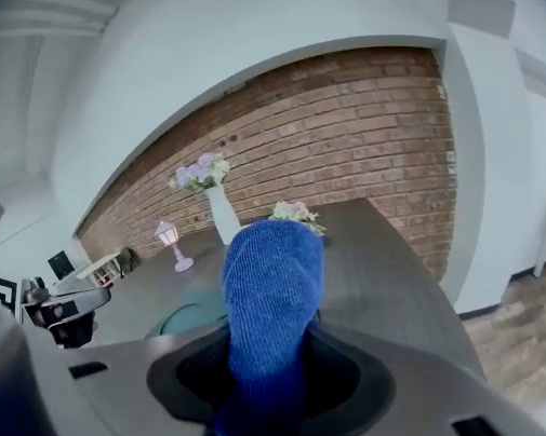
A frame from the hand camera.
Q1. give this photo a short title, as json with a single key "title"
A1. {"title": "gripper holding a blue fabric item over a dark table"}

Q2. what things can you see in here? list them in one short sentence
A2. there's a blue fabric item, a white vase with flowers, more flowers, a small lamp-like lantern, something teal, a dark table and a brick wall.

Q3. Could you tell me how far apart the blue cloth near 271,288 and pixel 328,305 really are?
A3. Between the blue cloth near 271,288 and pixel 328,305, the distance is 8.1 inches.

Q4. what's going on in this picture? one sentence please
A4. a gripper is holding up a blue knit-looking fabric item in front of a dark table with flowers and a little lantern on it, with a brick wall behind.

